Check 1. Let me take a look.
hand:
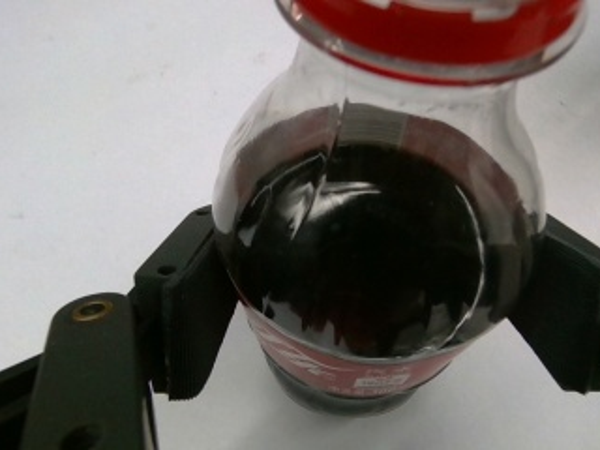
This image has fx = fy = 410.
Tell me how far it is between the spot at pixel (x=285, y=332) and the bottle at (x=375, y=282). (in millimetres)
20
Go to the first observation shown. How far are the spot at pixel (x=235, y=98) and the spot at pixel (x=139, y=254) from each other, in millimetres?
109
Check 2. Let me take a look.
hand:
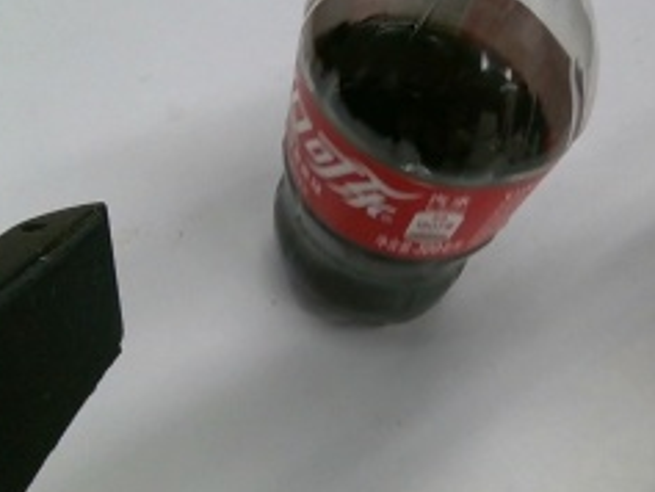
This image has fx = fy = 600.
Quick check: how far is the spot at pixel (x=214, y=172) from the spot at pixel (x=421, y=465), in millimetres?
120
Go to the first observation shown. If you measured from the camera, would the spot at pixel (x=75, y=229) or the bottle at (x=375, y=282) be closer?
bottle at (x=375, y=282)
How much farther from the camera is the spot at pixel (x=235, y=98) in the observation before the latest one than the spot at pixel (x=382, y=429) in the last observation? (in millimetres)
60
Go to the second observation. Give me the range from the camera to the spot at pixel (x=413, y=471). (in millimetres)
184
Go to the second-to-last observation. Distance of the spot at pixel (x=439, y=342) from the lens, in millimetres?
71
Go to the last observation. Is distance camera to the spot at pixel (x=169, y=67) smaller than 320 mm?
Yes
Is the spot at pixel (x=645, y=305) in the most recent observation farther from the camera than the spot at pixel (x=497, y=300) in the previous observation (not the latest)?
Yes
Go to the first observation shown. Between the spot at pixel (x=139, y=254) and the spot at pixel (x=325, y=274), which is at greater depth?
spot at pixel (x=139, y=254)
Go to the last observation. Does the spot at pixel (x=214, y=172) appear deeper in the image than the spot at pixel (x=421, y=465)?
Yes
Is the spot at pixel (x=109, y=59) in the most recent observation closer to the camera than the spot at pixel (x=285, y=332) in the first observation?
No
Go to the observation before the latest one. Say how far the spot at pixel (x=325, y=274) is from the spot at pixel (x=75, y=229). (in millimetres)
179
